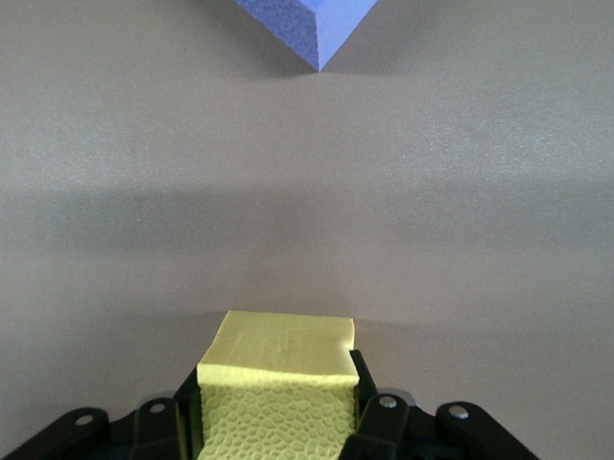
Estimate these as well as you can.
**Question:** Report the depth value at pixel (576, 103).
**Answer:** 16.7 cm.

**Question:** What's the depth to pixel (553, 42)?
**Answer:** 16.4 cm.

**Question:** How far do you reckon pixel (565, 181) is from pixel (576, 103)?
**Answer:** 3.5 cm.

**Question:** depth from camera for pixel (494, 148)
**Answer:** 17.0 cm.

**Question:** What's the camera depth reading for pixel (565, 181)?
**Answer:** 17.1 cm.

